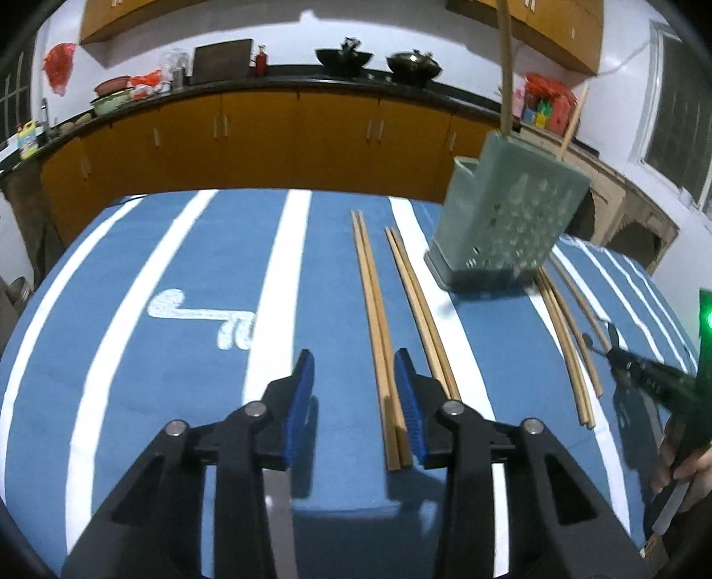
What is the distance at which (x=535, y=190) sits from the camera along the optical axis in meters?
0.167

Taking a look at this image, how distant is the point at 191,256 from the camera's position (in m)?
0.224

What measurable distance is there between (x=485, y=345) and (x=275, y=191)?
29.9 centimetres

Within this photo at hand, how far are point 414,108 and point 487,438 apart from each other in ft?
4.519

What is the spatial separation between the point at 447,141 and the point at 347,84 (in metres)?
0.577

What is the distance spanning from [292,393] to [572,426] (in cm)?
21.3

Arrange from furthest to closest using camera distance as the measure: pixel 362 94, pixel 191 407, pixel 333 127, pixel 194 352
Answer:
pixel 333 127, pixel 362 94, pixel 194 352, pixel 191 407

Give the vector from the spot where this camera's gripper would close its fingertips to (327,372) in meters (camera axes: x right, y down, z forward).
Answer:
(-0.017, 0.017, 0.035)

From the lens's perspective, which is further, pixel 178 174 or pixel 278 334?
pixel 178 174

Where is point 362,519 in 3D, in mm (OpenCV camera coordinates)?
(3, 116, 103)

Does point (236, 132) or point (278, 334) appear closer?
point (278, 334)

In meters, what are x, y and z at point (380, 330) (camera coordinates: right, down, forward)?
(0.018, 0.028, 0.193)

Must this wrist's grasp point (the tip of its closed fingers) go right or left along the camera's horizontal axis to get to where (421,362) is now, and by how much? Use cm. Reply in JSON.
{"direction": "right", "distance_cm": 4.6}

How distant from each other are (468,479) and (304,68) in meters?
1.898

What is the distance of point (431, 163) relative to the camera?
50.49 inches

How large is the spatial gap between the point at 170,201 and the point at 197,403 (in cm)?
29.0

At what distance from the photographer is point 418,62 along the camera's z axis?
3.365 ft

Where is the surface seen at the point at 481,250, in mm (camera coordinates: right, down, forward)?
(106, -34, 210)

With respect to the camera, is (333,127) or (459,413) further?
(333,127)

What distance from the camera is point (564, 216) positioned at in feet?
0.638

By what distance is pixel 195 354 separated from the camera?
0.157 meters

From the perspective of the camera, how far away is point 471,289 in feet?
0.795

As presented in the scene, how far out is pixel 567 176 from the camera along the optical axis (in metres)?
0.159

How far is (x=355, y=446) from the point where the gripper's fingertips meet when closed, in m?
0.051

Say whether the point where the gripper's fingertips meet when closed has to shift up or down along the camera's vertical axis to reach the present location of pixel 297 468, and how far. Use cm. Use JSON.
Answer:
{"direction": "down", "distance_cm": 5.9}

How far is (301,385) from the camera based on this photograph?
3.71 inches

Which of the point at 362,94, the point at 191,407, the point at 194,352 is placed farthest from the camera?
the point at 362,94
